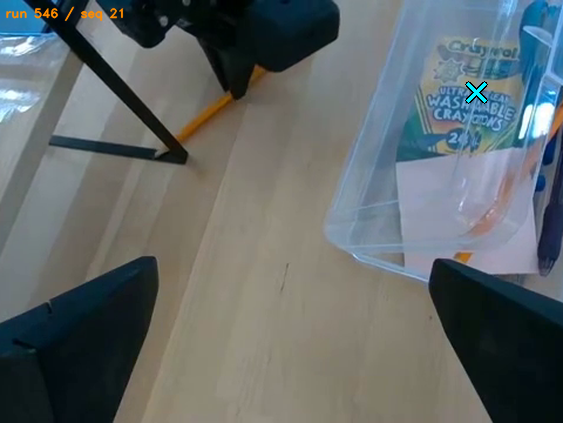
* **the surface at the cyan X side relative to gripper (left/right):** Right.
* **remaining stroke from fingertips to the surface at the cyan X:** 7.0 in.
